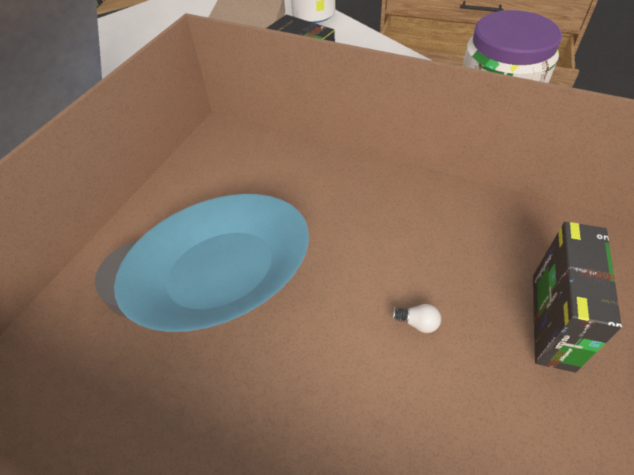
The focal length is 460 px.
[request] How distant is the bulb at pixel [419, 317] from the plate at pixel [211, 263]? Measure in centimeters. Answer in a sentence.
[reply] The real-world distance between the plate at pixel [211, 263] and the bulb at pixel [419, 317] is approximately 17.3 cm.
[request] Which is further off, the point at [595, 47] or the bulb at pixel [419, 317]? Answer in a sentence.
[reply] From the camera's viewpoint, the farther of the point at [595, 47] and the bulb at pixel [419, 317] is the point at [595, 47].
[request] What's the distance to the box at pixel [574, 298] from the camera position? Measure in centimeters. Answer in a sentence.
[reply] The camera's distance to the box at pixel [574, 298] comes out to 29.9 cm.
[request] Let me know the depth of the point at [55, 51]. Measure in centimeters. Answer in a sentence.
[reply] The camera is separated from the point at [55, 51] by 42.0 cm.
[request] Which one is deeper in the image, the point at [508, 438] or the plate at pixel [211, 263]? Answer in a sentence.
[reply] Of the plate at pixel [211, 263] and the point at [508, 438], the one with the larger depth is the plate at pixel [211, 263].
